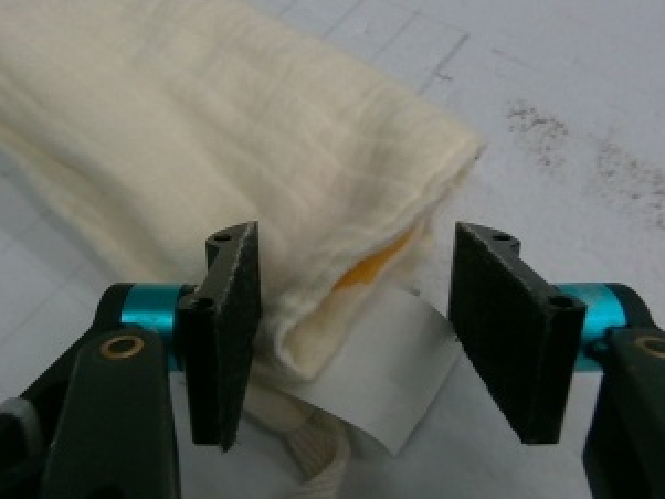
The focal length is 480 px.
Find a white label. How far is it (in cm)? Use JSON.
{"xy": [381, 367], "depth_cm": 9.5}
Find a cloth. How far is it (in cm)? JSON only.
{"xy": [171, 124], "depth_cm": 12.3}
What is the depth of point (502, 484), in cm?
9.3
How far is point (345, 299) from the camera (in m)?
0.094
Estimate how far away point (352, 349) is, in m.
0.093
